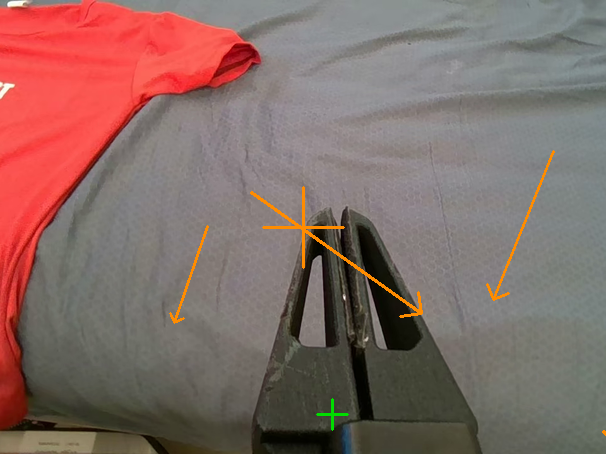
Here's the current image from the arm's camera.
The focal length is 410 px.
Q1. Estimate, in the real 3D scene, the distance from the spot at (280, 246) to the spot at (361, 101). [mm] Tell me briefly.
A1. Around 199 mm.

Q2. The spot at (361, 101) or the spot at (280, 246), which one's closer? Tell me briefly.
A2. The spot at (280, 246).

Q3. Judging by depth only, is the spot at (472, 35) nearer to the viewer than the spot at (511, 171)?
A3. no

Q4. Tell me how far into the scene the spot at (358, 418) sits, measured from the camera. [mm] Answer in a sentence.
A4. I'd estimate 70 mm.

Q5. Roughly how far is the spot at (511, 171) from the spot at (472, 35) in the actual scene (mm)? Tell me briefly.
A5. Somewhere around 240 mm.

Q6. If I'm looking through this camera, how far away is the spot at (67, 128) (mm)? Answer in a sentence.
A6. It's roughly 420 mm from the lens.

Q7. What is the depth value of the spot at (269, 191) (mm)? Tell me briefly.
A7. Somewhere near 370 mm.

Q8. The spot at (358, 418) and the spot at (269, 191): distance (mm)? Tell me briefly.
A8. About 309 mm, straight-line.

